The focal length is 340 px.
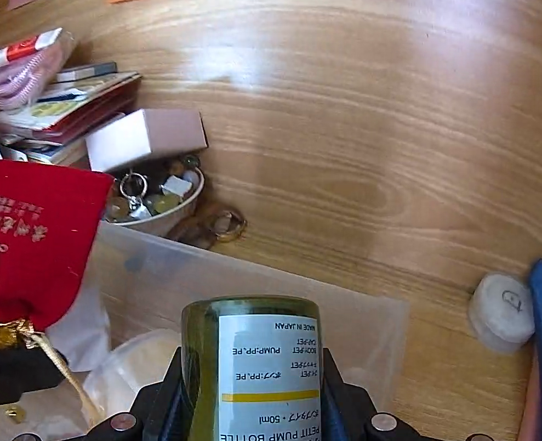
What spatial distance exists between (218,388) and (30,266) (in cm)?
8.3

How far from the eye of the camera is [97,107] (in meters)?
0.246

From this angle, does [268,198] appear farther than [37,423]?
Yes

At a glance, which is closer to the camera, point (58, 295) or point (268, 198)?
point (58, 295)

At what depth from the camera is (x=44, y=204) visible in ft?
0.361

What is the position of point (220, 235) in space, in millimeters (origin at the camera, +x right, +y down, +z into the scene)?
(-45, 13, 299)

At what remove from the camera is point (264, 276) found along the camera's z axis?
0.164 meters

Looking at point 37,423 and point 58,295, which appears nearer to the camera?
point 58,295

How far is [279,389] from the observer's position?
7.3cm

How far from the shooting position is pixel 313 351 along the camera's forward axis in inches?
3.30

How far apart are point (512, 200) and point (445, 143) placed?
70 millimetres

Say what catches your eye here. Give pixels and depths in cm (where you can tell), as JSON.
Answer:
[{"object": "white box", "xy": [146, 136], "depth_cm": 22.1}, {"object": "small white tub", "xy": [502, 311], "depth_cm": 21.1}, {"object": "clear plastic bin", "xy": [365, 339]}, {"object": "dark green pump bottle", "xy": [256, 394], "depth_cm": 7.1}]

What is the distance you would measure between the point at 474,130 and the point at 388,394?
189 millimetres

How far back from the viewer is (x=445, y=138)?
8.52 inches

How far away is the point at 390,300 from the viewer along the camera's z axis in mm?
149

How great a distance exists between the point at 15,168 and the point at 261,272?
126 millimetres

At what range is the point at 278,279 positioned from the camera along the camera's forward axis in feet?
0.530

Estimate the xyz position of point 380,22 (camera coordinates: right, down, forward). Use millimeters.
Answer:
(74, -136, 193)
